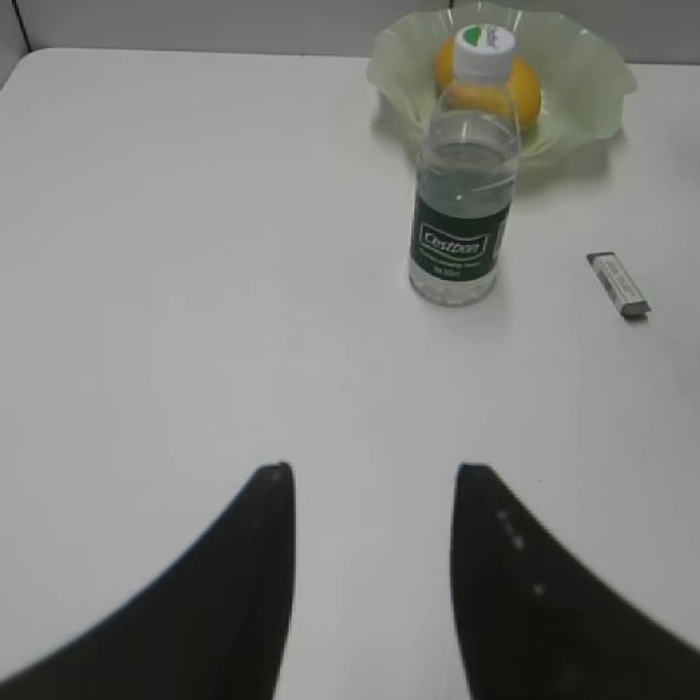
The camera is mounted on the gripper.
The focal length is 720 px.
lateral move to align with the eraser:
right: 17 centimeters
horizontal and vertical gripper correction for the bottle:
right: 6 centimeters, up: 0 centimeters
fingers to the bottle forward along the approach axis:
31 centimeters
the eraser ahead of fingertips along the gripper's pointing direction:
36 centimeters
